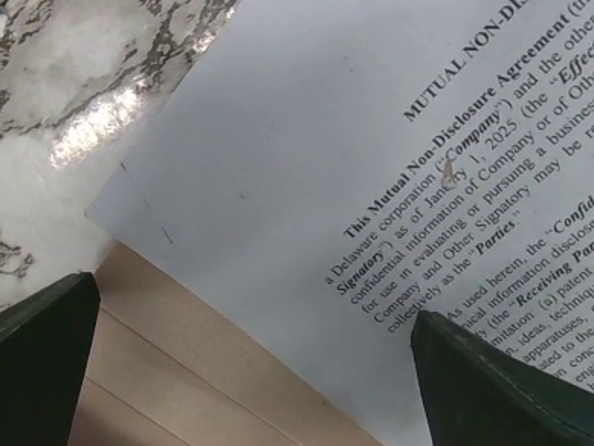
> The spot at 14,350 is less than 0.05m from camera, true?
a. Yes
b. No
b
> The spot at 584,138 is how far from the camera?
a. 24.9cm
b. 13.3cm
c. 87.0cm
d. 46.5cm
b
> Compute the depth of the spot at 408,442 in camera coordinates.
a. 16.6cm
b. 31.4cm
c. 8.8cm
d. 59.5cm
a
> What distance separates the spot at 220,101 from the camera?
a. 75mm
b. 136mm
b
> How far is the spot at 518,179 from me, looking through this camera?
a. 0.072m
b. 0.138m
b
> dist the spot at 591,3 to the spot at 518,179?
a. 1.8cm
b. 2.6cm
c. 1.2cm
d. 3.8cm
d
